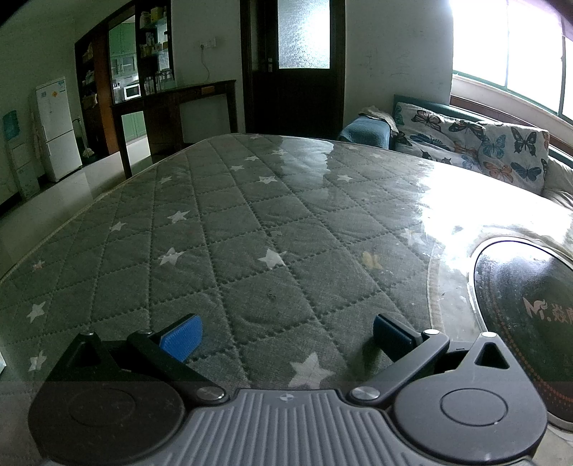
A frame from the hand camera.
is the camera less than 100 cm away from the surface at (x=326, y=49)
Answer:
No
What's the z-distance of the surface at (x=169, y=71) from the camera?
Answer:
That's 201 cm.
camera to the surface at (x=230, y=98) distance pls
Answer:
207 cm, roughly.
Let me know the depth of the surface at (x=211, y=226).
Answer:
About 27 cm.
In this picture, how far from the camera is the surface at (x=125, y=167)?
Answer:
Approximately 214 cm.
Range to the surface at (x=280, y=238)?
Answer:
I'd estimate 25 cm.
